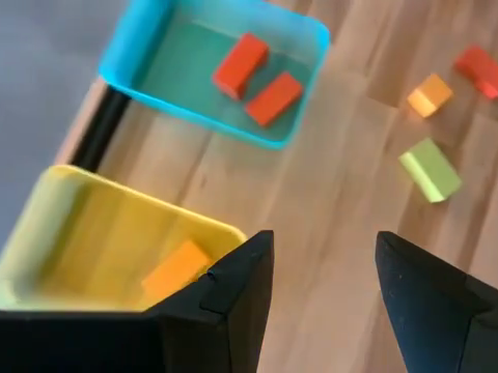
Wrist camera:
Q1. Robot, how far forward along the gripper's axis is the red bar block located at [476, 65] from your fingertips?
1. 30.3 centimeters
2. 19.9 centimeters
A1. 1

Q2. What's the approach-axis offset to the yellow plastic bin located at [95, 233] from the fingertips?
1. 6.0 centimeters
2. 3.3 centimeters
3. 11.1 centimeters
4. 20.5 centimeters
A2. 4

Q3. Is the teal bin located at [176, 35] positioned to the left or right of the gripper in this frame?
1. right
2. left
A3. 2

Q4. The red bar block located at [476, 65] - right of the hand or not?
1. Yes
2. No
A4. 1

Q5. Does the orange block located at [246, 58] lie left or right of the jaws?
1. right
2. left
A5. 2

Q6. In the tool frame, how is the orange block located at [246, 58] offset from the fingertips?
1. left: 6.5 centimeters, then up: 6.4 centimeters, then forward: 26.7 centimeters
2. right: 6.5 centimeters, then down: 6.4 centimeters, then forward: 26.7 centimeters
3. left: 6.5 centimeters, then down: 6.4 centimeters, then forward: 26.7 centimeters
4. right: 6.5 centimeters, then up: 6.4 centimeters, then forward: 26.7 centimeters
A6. 1

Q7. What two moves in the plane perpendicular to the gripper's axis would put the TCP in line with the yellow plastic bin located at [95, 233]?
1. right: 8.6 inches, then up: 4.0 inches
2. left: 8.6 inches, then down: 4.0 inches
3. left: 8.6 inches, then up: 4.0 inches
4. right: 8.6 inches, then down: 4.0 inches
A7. 2

